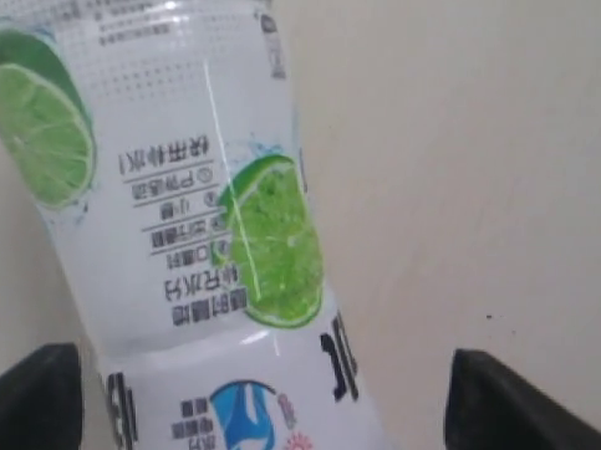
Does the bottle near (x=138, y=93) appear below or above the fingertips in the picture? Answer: above
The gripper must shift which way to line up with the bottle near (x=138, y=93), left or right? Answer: left
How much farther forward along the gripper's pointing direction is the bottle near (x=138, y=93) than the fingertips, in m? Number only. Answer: 0.018
